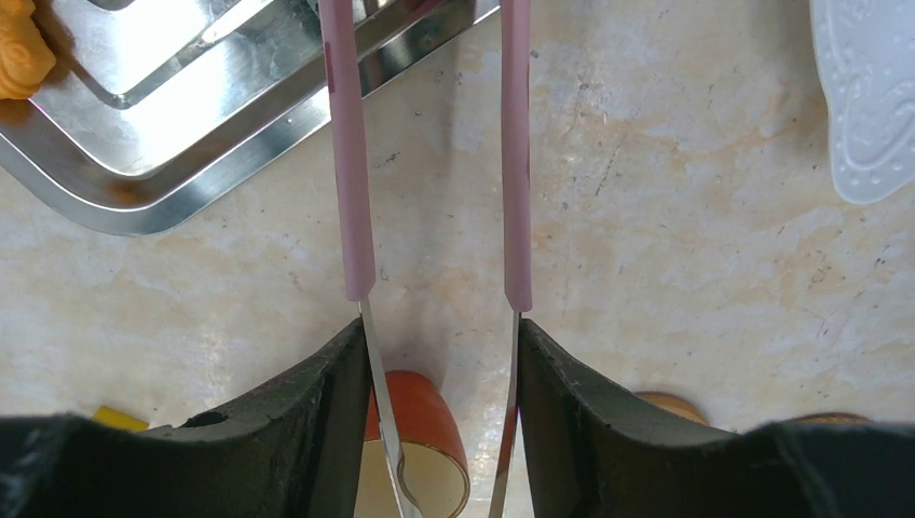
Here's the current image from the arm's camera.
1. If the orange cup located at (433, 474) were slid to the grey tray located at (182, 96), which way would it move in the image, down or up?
Up
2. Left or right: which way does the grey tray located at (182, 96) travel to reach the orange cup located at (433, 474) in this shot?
Right
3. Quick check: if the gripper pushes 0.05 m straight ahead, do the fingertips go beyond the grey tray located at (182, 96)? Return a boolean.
False
